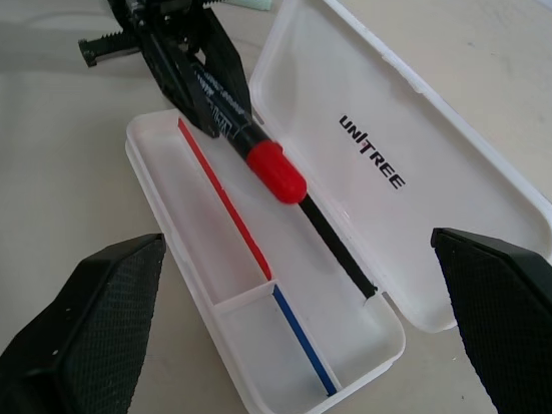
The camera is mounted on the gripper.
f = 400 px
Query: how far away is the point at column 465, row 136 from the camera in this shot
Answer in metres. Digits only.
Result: 0.179
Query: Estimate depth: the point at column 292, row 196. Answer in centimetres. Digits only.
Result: 21.0
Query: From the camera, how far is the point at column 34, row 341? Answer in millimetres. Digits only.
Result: 58
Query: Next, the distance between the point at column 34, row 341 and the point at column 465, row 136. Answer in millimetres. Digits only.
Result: 179
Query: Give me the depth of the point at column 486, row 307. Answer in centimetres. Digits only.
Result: 7.8
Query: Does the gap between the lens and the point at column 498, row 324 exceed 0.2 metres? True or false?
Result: False.
